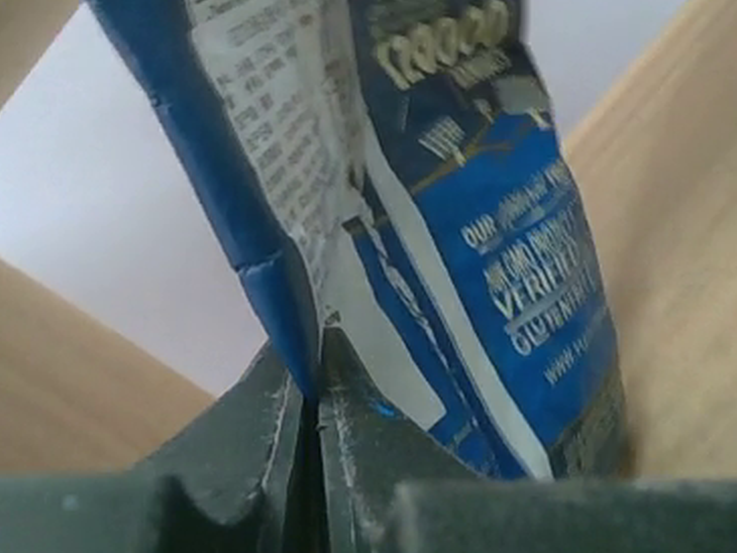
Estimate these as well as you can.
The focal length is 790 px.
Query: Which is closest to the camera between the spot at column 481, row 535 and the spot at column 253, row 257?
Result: the spot at column 481, row 535
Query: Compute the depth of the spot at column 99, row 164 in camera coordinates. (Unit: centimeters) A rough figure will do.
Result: approx. 42 centimeters
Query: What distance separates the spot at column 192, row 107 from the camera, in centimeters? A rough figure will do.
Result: approx. 9 centimeters
